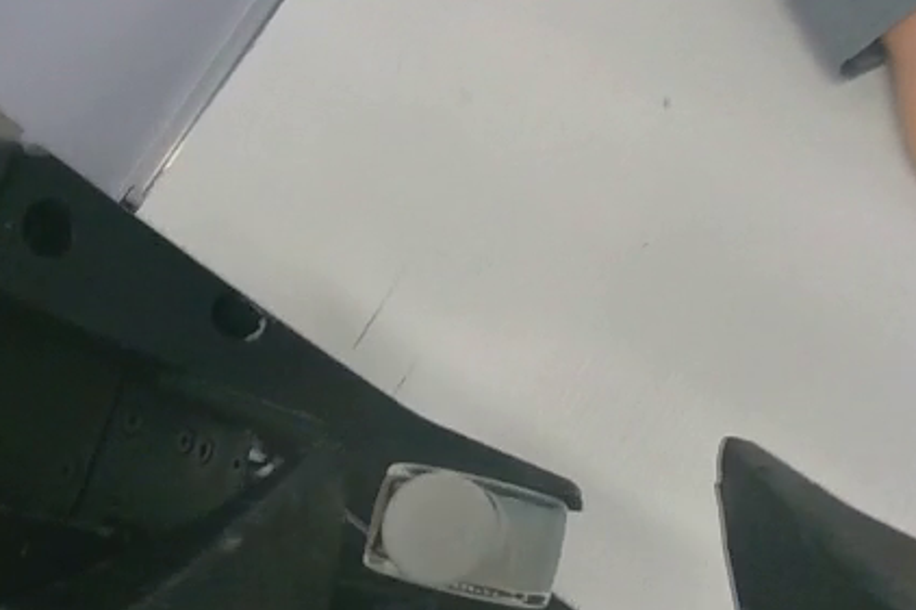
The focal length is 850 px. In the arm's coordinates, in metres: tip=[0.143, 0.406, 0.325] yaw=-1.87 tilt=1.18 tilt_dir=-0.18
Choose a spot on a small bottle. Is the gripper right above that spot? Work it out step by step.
Small bottle: pixel (452, 532)
Where the gripper would land: (553, 473)
Gap right in the picture ≈ -0.015 m
Gap up in the picture ≈ -0.012 m
Picture right, in the arm's axes = (cos(yaw), sin(yaw)) = (cos(-1.87), sin(-1.87)) = (-0.295, -0.956)
Picture up, in the arm's axes = (-sin(yaw), cos(yaw)) = (0.956, -0.295)
Move = gap right * picture right + gap up * picture up = -0.015 * (-0.295, -0.956) + (-0.012) * (0.956, -0.295) = (-0.007, 0.018) m
Target = tip + move = (0.143, 0.406) + (-0.007, 0.018) = (0.136, 0.424) m
Length of the move = sqrt((-0.007)^2 + 0.018^2) = 0.019 m
Lined up (within 0.02 m)? 0.019 < 0.02, so yes
